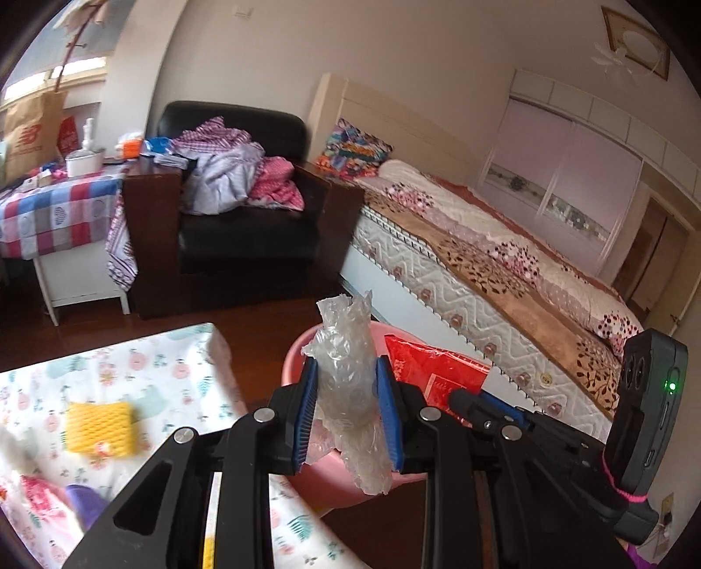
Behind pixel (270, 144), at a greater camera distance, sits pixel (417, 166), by 33.8 inches.
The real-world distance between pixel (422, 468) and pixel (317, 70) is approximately 70.8 inches.
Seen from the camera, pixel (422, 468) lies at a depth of 2.5 inches.
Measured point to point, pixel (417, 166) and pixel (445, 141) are 16.1 inches apart.
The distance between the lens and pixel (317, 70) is 46.4 inches.
